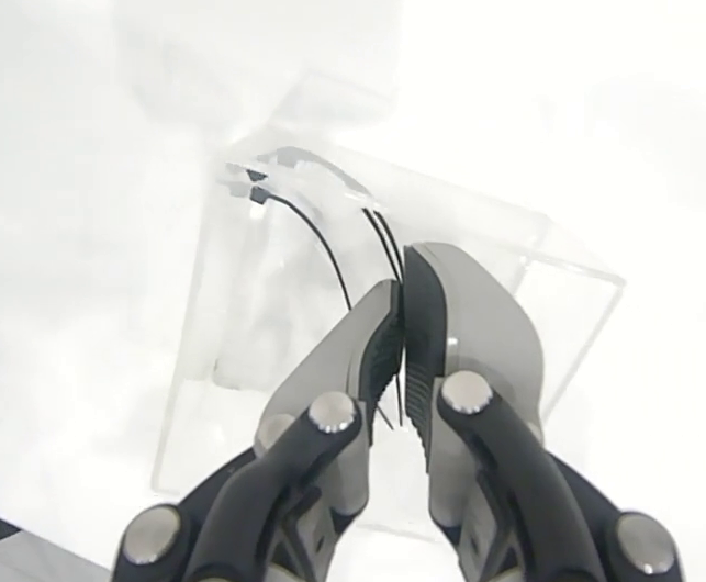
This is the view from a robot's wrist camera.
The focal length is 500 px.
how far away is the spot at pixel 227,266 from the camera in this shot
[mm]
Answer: 156 millimetres
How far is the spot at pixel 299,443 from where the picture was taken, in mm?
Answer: 79 millimetres
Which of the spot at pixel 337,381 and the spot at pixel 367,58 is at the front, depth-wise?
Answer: the spot at pixel 337,381
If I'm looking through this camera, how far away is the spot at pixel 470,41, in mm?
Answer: 124 millimetres
